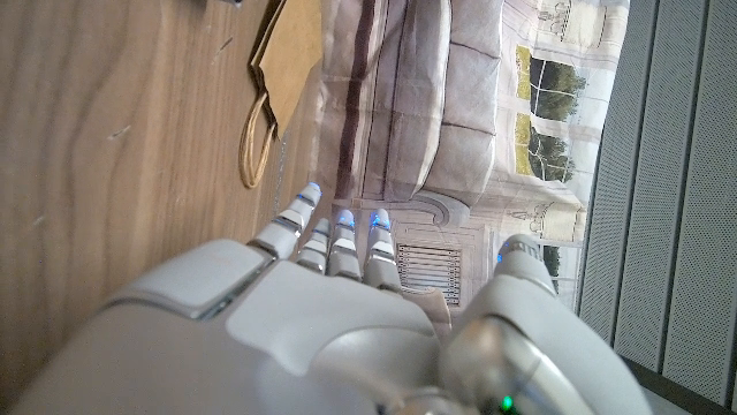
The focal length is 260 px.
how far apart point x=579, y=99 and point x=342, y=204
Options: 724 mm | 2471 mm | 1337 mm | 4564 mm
724 mm
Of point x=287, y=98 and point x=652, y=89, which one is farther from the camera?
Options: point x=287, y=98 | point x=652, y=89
point x=652, y=89
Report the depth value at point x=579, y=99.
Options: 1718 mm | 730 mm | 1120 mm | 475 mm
730 mm
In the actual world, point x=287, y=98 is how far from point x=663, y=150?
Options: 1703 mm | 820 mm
1703 mm
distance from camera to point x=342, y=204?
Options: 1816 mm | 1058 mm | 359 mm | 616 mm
616 mm
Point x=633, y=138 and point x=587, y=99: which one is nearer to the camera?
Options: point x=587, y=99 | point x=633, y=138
point x=587, y=99
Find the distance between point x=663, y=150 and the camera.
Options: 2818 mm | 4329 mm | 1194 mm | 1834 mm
1194 mm
